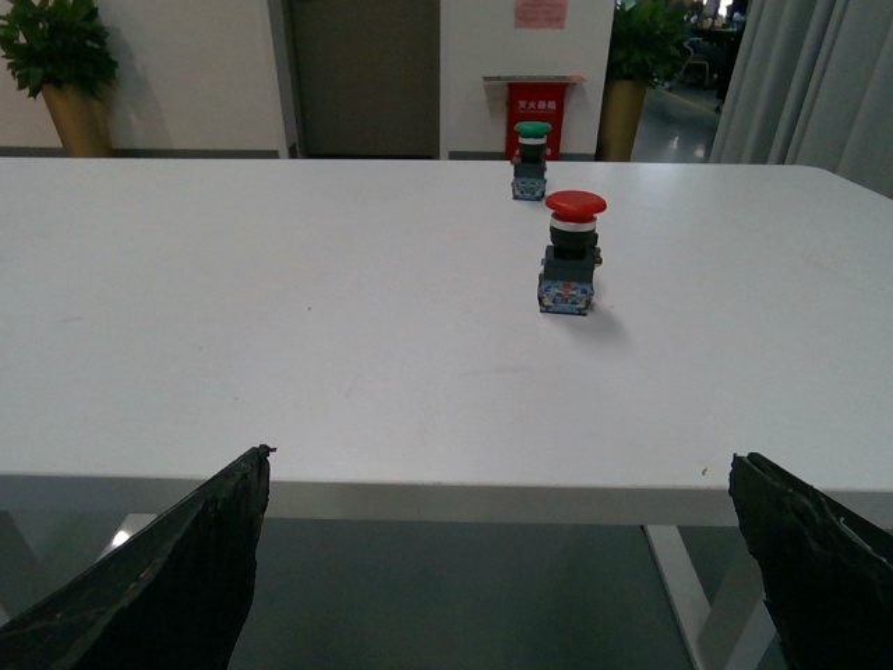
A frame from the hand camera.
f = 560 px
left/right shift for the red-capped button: 6.7 centimeters to the right
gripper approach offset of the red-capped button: 25.6 centimeters
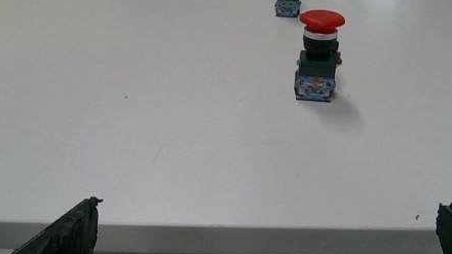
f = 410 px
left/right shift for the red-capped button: 6.7 centimeters to the right
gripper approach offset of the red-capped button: 25.5 centimeters
